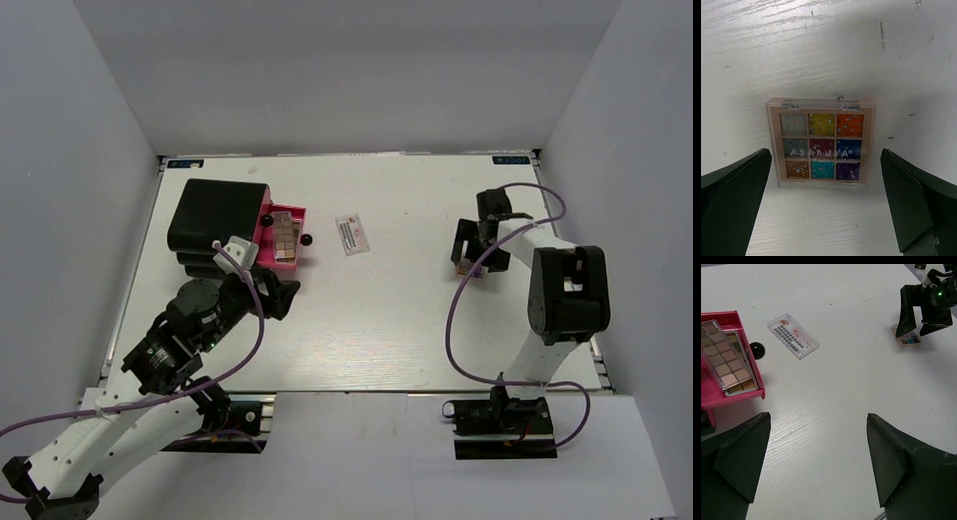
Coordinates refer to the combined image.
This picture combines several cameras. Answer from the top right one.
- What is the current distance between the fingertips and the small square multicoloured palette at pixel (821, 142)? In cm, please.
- 0.9 cm.
